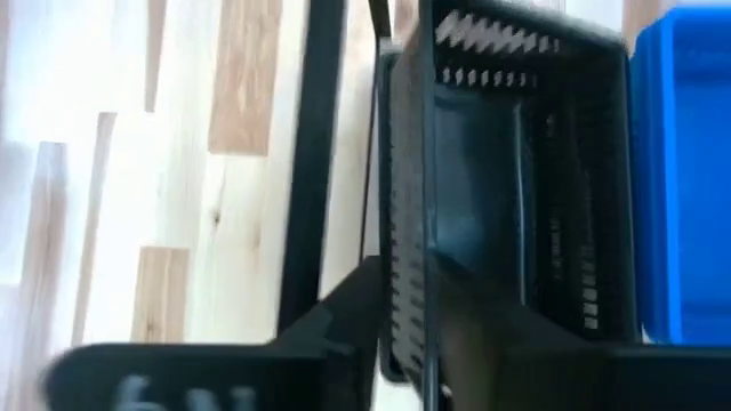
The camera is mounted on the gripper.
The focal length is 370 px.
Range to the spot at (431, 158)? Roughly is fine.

Roughly 11 cm from the viewpoint.

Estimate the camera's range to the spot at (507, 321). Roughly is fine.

The camera is 7 cm from the spot at (507, 321).

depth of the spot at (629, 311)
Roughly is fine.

Somewhere near 17 cm.

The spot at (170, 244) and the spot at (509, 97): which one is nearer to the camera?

the spot at (509, 97)

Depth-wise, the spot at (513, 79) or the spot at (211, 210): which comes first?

the spot at (513, 79)

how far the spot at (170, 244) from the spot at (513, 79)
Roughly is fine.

Around 26 cm.

